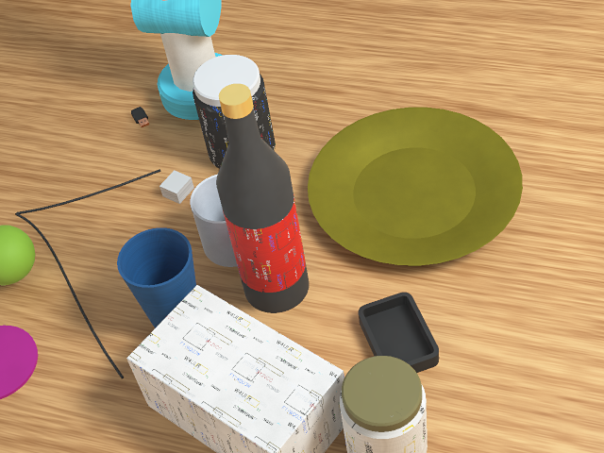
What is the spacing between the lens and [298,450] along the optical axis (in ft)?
3.087

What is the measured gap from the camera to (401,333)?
107.8 cm

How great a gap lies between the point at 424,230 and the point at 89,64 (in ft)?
1.921

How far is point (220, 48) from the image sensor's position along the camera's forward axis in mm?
1431

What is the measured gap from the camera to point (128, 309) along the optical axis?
1.145 m

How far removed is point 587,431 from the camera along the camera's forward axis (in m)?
0.983

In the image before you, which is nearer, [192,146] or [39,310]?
[39,310]

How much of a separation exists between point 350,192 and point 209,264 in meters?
0.197

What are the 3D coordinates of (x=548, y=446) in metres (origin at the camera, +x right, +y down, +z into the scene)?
(0.245, 0.219, 0.977)

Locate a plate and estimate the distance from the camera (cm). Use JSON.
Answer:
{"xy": [414, 186], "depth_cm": 121.3}

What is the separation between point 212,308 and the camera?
1.012 meters

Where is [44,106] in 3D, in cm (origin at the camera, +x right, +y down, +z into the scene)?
(-36.4, -17.0, 139.2)

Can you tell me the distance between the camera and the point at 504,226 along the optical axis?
1.133m

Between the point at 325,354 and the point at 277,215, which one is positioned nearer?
the point at 277,215

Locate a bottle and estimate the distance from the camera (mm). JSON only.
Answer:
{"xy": [260, 210], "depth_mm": 983}

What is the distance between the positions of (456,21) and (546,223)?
1.286ft

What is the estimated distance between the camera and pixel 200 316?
1.007m

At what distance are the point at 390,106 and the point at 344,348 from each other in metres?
0.385

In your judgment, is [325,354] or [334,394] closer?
[334,394]
